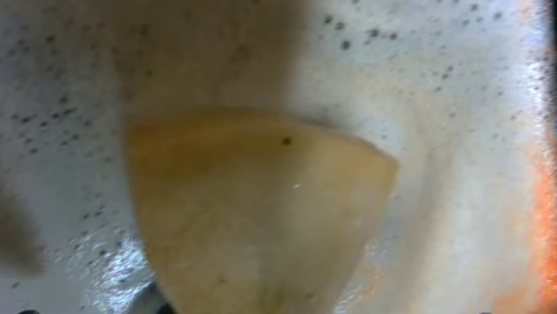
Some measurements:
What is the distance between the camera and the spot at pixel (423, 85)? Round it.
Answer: 0.11 meters
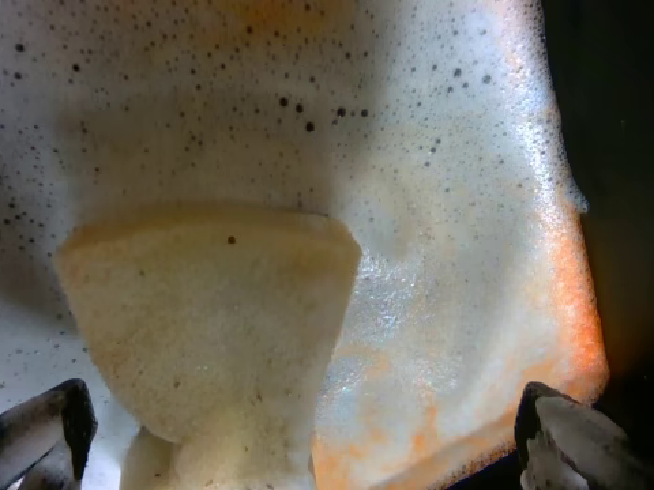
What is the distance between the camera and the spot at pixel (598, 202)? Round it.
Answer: 0.11 meters
